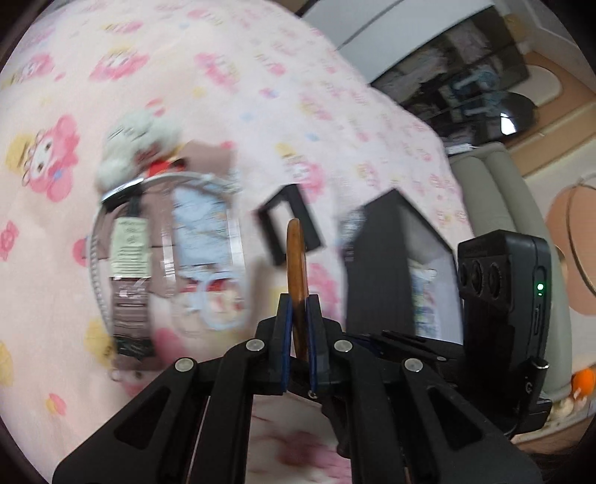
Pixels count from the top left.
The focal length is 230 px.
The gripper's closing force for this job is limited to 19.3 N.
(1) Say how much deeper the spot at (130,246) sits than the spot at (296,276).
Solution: ~2.4 centimetres
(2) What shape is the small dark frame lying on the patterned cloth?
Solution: It is a rectangle with an open middle.
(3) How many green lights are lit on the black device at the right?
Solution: There is one green light lit on it.
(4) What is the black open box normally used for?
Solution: It is normally used for holding or storing things.
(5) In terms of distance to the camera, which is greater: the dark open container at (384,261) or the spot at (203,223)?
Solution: the dark open container
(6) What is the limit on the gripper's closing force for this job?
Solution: 19.3 N
